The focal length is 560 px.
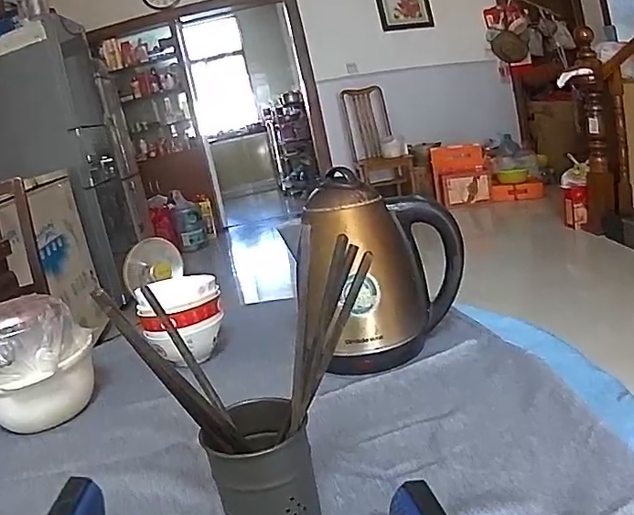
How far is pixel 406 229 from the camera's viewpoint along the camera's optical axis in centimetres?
67.5

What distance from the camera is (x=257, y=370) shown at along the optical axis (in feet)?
2.34

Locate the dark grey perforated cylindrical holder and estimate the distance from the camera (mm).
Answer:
(263, 479), 364 mm

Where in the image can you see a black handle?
(453, 254)

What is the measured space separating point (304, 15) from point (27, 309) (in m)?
4.50

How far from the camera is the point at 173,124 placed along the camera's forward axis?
15.300 feet

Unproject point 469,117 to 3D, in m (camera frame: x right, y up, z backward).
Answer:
(1.398, 1.286, -4.889)

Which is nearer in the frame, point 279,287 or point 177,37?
point 279,287

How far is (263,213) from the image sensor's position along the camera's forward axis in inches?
198.38

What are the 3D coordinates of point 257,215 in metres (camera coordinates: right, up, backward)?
(-0.524, 0.378, -5.008)

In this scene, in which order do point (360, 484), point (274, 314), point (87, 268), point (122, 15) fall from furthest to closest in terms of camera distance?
point (122, 15) > point (87, 268) > point (274, 314) > point (360, 484)

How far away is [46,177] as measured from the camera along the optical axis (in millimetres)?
2325

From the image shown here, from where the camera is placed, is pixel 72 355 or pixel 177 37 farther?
pixel 177 37

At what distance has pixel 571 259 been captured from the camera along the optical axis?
2743 mm

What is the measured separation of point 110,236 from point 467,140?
3285 millimetres

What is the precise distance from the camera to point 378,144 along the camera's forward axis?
4.78 m

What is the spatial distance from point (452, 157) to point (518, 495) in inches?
166.87

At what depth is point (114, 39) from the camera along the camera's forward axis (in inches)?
174.26

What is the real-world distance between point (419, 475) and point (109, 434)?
1.193 ft
